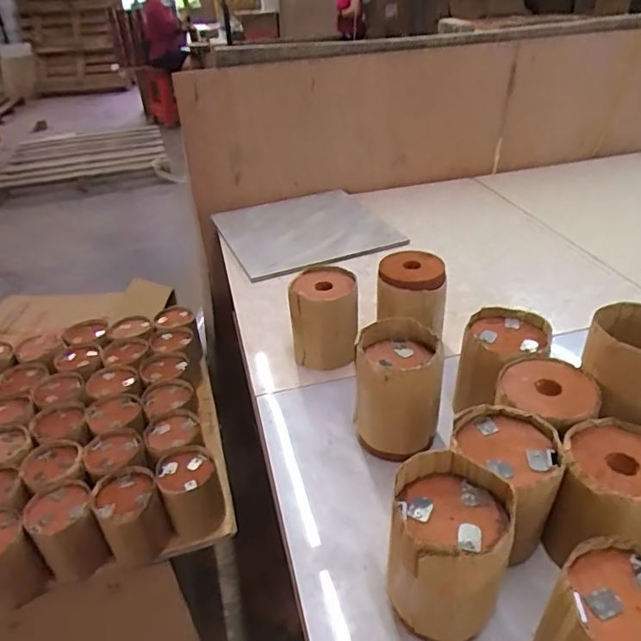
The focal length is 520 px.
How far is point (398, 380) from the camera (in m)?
0.491
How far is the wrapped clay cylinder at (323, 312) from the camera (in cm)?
66.7
